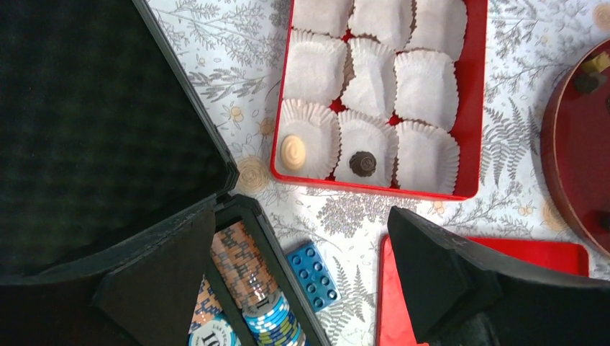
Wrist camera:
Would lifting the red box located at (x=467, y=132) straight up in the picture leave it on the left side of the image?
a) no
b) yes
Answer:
a) no
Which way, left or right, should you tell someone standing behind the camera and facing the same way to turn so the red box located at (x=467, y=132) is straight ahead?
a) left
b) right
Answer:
b) right
